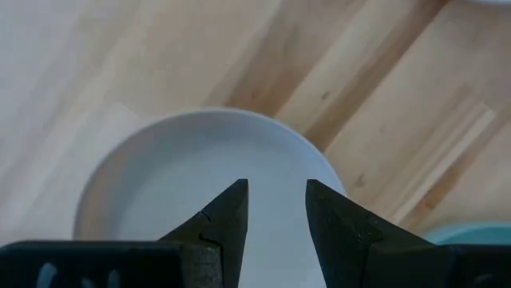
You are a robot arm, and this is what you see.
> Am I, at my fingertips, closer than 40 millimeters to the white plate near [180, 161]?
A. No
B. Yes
A
